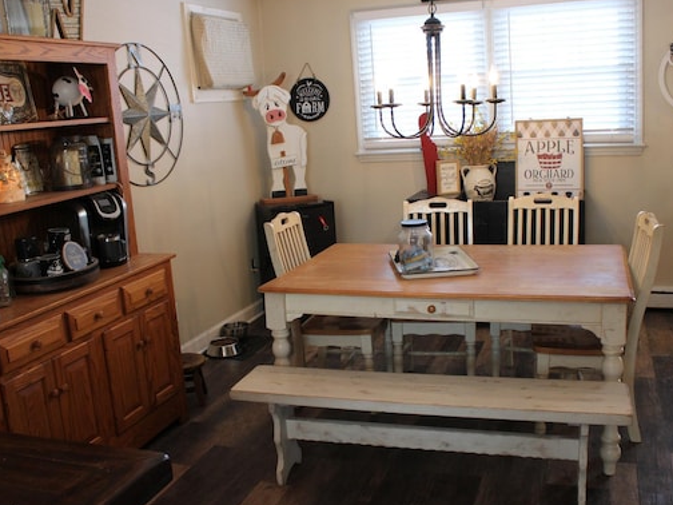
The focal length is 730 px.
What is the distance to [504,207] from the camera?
4.67 m

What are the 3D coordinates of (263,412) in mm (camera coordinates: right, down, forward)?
(-369, 811, 3704)

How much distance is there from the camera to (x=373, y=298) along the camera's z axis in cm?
299

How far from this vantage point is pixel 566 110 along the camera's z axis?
4.89 metres

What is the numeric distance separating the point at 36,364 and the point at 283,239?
4.51 feet

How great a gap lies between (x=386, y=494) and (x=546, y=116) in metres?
3.06

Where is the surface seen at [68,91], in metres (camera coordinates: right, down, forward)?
(-1.18, -0.71, 3.23)

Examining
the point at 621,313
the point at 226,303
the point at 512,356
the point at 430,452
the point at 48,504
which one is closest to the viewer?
the point at 48,504

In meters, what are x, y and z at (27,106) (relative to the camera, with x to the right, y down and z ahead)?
(-1.35, -0.64, 3.21)

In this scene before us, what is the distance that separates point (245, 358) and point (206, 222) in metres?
0.94

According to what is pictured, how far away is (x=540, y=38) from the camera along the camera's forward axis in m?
4.84

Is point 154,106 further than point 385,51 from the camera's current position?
No

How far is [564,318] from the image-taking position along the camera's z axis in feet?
9.08

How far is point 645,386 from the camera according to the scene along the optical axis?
371 centimetres

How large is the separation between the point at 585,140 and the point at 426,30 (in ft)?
6.91

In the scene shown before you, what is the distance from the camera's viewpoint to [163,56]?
4323 mm

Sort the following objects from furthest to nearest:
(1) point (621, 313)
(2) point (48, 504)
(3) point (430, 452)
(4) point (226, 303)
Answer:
(4) point (226, 303) → (3) point (430, 452) → (1) point (621, 313) → (2) point (48, 504)

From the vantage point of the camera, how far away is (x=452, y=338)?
15.3 feet

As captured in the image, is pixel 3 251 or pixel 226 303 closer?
pixel 3 251

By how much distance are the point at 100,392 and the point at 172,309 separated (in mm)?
604

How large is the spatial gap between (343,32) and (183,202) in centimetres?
178

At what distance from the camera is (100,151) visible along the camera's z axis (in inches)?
132

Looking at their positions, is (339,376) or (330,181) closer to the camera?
(339,376)
